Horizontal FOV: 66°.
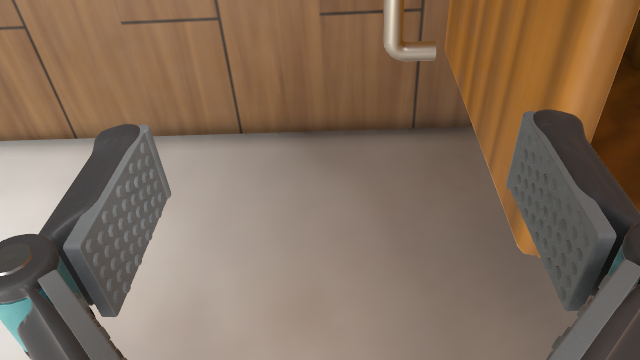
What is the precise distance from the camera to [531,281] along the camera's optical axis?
1.820ft

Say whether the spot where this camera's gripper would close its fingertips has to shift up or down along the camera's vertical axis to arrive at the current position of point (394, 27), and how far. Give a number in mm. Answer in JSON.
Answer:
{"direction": "up", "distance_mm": 113}

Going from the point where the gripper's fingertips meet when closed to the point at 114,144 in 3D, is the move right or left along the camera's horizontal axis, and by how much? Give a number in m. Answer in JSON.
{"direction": "left", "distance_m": 0.055}

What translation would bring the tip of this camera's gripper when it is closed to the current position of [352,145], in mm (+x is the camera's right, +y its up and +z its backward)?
(47, 46, -633)

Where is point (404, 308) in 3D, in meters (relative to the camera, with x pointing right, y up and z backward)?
(0.092, -0.140, -0.537)

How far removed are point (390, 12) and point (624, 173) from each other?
208 millimetres

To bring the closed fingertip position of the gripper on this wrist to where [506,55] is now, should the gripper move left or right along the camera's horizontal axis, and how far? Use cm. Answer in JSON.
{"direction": "right", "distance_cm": 12.8}

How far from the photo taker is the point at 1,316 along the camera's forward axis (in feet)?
0.310

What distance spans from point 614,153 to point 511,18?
0.438 ft

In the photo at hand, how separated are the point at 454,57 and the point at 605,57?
286 millimetres

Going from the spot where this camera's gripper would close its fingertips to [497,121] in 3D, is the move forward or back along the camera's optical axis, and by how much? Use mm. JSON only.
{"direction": "forward", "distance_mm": 239}

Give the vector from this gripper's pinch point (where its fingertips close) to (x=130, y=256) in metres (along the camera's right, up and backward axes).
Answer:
(-0.050, -0.026, 0.017)

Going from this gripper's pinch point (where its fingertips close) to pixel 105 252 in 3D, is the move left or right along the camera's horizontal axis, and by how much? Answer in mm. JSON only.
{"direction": "left", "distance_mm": 50}

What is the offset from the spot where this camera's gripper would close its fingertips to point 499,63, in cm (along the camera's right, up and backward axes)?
(12.9, 7.9, -23.0)

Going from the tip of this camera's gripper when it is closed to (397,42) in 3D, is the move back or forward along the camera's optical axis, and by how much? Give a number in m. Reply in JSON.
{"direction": "forward", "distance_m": 0.263}

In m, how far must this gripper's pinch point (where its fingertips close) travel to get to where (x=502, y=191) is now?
0.266

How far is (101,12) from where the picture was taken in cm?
68.6

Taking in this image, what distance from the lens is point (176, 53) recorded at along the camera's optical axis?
723 millimetres

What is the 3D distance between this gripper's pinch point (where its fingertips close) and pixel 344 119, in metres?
0.659

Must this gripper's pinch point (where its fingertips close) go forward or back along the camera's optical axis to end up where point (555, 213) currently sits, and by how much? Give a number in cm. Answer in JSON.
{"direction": "back", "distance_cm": 2.7}
